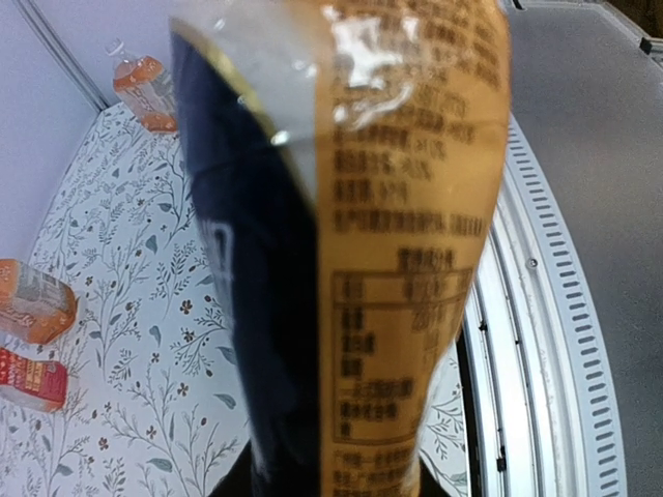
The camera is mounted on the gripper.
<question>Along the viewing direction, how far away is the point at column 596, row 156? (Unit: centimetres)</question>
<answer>33</answer>
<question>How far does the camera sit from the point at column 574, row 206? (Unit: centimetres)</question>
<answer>31</answer>
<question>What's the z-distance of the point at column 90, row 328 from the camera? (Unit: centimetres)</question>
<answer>39</answer>
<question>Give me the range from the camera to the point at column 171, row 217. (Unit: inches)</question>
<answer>18</answer>
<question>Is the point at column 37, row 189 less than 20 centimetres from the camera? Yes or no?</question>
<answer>No</answer>
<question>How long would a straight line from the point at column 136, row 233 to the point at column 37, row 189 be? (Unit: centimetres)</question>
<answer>38</answer>
